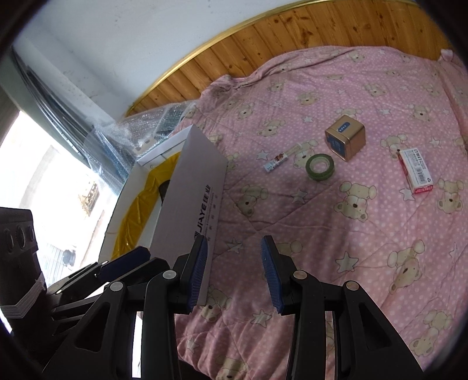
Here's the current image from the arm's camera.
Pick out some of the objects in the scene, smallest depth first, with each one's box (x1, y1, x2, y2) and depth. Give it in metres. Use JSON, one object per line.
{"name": "green tape roll", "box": [305, 154, 334, 181], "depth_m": 0.269}
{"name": "white cardboard box", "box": [99, 126, 227, 305], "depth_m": 0.275}
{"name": "small white tube", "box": [264, 143, 302, 172], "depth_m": 0.311}
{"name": "yellow plastic bag", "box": [111, 152, 180, 260], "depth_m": 0.392}
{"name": "clear bubble wrap", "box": [84, 101, 196, 194], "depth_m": 0.918}

